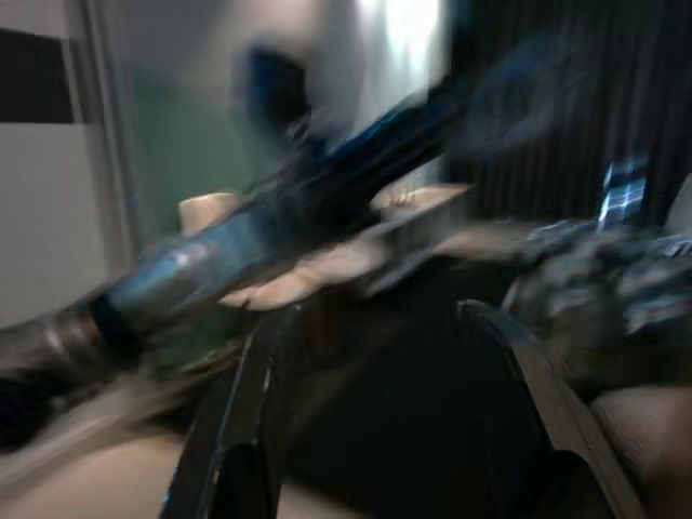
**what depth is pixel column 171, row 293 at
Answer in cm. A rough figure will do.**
approximately 26 cm

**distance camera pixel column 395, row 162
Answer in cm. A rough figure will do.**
approximately 22 cm

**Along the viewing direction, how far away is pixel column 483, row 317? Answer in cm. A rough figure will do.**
approximately 10 cm

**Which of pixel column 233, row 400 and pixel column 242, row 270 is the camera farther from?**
pixel column 242, row 270

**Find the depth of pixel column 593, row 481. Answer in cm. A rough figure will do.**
approximately 6 cm

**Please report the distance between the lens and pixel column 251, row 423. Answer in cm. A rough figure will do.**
approximately 7 cm

